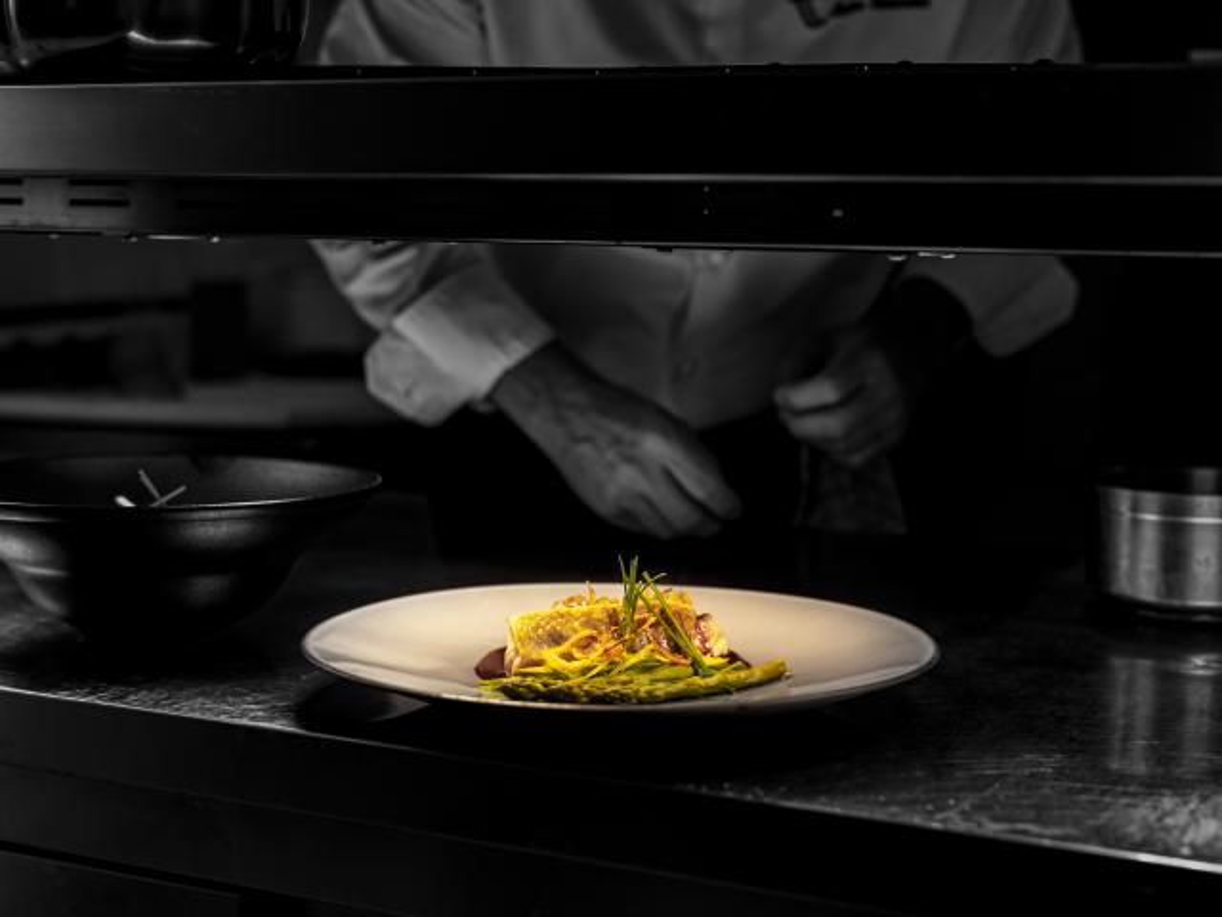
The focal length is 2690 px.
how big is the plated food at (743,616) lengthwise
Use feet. 1.0 feet
